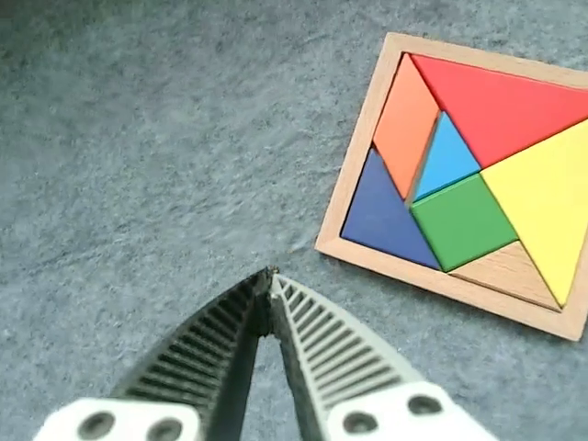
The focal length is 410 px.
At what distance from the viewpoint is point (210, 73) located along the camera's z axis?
243mm

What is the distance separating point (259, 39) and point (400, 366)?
209mm

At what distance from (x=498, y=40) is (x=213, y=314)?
7.85 inches

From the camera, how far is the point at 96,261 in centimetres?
24.0

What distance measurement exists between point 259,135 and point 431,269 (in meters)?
0.115

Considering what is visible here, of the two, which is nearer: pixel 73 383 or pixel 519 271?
pixel 519 271

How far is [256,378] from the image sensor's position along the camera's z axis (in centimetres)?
20.9

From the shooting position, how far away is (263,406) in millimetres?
206

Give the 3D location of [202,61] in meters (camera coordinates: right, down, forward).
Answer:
(-0.053, -0.095, 0.246)

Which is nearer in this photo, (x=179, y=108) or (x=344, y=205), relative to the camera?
(x=344, y=205)

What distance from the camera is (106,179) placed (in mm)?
247

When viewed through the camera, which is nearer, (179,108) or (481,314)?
(481,314)

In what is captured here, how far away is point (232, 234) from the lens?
0.225 metres

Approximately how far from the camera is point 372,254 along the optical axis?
199 millimetres

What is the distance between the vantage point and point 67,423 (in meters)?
0.070

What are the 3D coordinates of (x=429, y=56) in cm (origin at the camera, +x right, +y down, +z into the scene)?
(6.8, -8.2, 20.7)

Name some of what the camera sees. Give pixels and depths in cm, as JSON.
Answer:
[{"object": "wood-coloured triangle", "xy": [503, 273], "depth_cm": 18.5}]

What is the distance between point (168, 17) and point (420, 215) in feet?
0.633
